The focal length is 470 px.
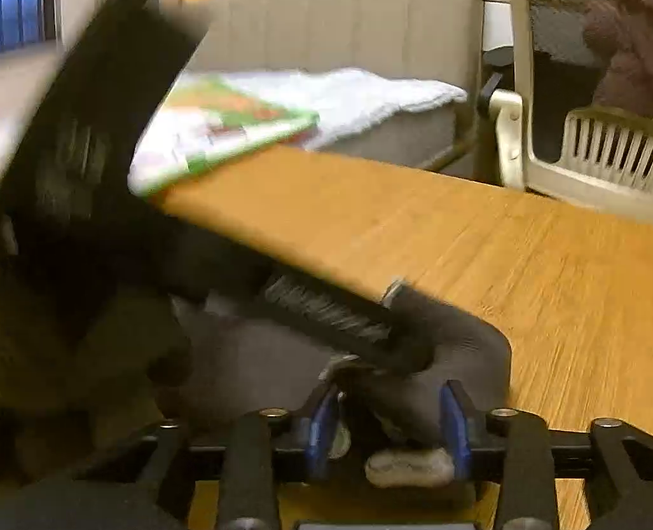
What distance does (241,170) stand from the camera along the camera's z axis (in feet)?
1.806

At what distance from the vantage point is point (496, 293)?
30.9 cm

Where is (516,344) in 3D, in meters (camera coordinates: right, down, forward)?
(0.112, 0.047, 0.261)

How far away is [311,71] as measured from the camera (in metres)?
1.465

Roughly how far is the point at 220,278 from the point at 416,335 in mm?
59

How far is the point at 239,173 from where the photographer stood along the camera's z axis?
0.545 metres

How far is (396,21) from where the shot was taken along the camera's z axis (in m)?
1.263

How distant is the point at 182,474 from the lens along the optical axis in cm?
7.6

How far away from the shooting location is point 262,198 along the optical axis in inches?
18.56

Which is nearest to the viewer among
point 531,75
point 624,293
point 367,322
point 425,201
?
point 367,322

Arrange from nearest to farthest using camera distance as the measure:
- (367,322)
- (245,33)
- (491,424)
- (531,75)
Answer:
(491,424), (367,322), (531,75), (245,33)

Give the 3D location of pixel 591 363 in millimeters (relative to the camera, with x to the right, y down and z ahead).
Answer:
(155, 59, 242)

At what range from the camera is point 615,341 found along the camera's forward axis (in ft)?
0.843

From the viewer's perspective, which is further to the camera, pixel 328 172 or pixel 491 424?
pixel 328 172

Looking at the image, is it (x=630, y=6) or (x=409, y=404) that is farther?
(x=630, y=6)

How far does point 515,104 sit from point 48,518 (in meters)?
0.854

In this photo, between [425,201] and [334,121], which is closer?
[425,201]

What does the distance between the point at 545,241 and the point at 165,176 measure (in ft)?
1.355

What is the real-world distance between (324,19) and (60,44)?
177.5 centimetres

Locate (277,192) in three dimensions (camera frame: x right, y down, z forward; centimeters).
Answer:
(-5.1, -7.5, 48.4)

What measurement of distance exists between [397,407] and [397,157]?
90.6 centimetres

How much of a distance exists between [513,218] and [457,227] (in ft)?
0.213

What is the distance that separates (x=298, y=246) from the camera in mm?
377
